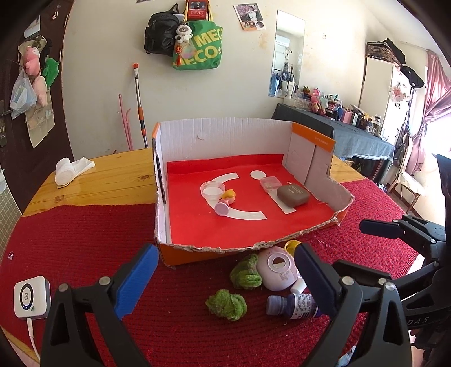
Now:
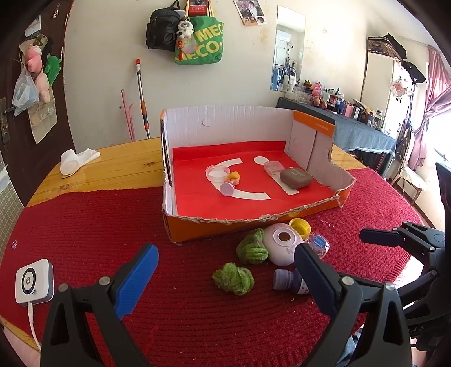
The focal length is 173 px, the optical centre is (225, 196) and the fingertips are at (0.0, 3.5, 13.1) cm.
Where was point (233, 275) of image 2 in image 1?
[226, 303]
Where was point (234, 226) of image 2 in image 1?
[228, 254]
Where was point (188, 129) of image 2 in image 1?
[182, 142]
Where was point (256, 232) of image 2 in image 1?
[250, 258]
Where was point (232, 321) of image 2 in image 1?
[225, 344]
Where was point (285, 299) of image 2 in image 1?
[278, 323]
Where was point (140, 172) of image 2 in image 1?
[135, 186]
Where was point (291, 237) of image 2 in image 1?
[285, 263]
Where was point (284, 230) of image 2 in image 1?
[279, 255]
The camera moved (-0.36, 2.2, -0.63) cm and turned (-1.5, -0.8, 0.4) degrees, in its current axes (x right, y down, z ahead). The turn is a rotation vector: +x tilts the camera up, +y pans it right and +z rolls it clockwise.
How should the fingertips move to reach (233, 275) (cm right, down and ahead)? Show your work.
In image 1: (226, 303)
Lens distortion: too large to triangulate
Depth by eye: about 14.3 cm
Right of the camera: about 0.7 cm
Down from the camera: about 7.0 cm
Offset = (right, down, depth) - fingertips = (0.7, 7.0, 14.3) - (0.0, 3.5, 13.1) = (0.7, 3.5, 1.2) cm
Would closing now pinch that exact spot? no
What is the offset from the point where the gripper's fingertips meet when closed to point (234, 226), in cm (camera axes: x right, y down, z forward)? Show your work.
In image 1: (228, 254)
Lens distortion: too large to triangulate
Depth by eye: about 17.4 cm
Right of the camera = (x - centre x) * depth / focal length = (234 - 225) * 17.4 / 173 = 0.9 cm
Down from the camera = (y - centre y) * depth / focal length = (226 - 196) * 17.4 / 173 = 3.0 cm
Offset = (right, down, depth) - fingertips = (0.9, 3.0, 17.4) - (0.0, 3.5, 13.1) = (0.9, -0.5, 4.3) cm
Would closing now pinch that exact spot? no
